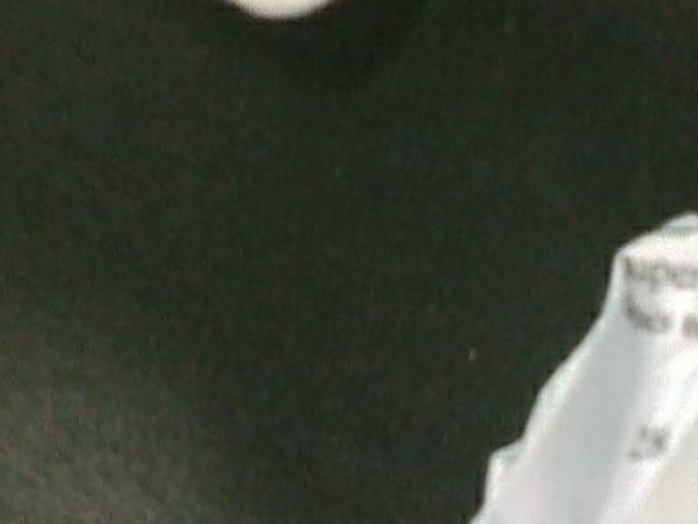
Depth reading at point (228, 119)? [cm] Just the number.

13.3

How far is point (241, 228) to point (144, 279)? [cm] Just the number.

1.3

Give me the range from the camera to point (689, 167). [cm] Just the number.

13.0

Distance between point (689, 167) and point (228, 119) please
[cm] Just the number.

5.6

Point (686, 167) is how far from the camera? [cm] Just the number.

13.0

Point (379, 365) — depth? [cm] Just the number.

13.2

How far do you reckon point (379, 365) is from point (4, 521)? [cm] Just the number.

4.9

